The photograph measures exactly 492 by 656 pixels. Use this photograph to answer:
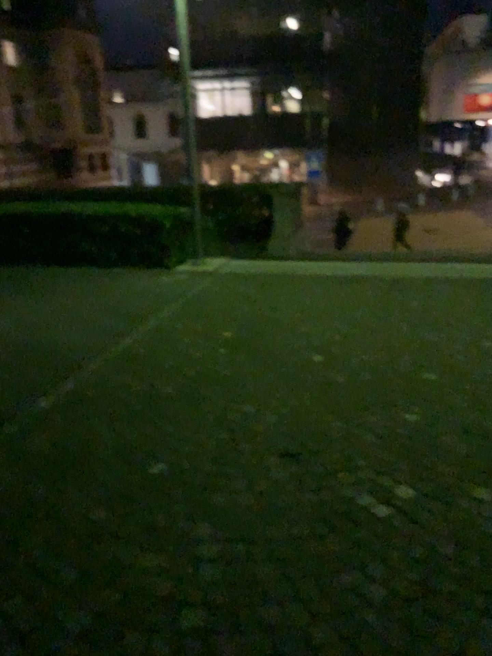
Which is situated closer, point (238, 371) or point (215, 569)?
point (215, 569)

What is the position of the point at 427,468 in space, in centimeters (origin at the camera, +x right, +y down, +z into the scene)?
(83, 67, 253)

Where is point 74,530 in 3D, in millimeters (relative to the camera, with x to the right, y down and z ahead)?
(-672, 826, 2191)

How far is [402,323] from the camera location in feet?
15.1

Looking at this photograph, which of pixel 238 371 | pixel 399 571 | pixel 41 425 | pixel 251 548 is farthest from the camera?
pixel 238 371

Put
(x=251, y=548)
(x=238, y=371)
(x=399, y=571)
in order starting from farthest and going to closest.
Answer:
1. (x=238, y=371)
2. (x=251, y=548)
3. (x=399, y=571)

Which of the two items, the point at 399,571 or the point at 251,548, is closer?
the point at 399,571

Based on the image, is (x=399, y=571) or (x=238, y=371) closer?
(x=399, y=571)

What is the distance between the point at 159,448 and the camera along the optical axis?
9.08 ft

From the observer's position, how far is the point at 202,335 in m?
4.37

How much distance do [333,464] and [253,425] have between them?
21.4 inches

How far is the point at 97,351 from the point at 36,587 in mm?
2312

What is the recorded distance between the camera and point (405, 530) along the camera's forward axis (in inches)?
84.4

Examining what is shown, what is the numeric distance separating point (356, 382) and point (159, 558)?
1.86 meters

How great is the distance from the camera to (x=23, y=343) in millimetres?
4312

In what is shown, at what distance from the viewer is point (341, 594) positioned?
5.97 ft

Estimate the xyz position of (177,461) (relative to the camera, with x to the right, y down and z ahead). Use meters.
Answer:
(-0.32, 0.67, 2.65)

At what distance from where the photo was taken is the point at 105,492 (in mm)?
2432

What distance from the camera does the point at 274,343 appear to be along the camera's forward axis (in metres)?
4.18

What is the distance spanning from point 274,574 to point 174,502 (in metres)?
0.59

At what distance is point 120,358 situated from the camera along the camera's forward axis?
395cm

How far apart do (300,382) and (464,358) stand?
3.85 ft

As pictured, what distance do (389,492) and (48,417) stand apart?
1.89 m
